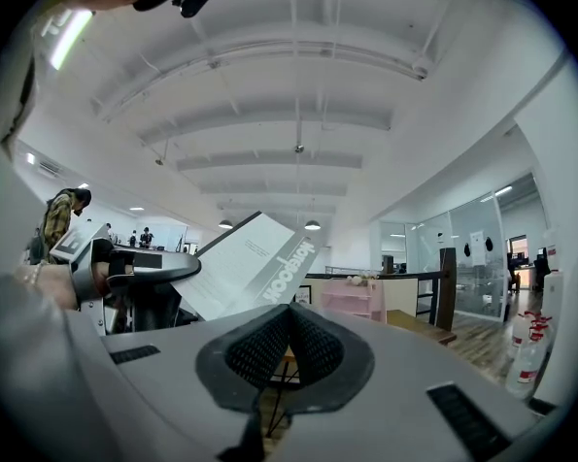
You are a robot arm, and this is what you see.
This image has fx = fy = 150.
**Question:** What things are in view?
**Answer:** A notebook, black gripper jaws, a person in a patterned shirt, a pink shelf unit, glass partitions, hanging lamps and clear bottles with red on them.

**Question:** From where the camera is, is the notebook at (248, 265) the more distant one compared to the spot at pixel (218, 106)? Yes or no?
**Answer:** No.

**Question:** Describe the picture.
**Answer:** A wide-angle gripper view of a bright office-like room with a white beamed ceiling, with a grey notebook held up beyond the jaws and a person standing at the left.

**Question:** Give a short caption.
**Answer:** Gripper view of a notebook in an open office

**Question:** Depth reading at the spot at pixel (359, 170)? Use feet. Round it. Answer in a sentence.
**Answer:** The image puts the spot at pixel (359, 170) at a depth of 12 feet.

